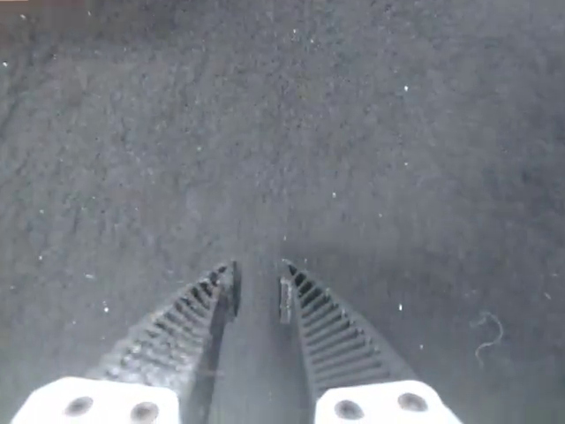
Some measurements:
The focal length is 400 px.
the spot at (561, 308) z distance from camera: 13.6 centimetres.
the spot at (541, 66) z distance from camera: 15.1 centimetres.
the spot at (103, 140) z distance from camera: 14.9 centimetres.
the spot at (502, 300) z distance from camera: 13.7 centimetres.
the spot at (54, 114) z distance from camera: 15.6 centimetres.
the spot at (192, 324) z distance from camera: 10.0 centimetres.
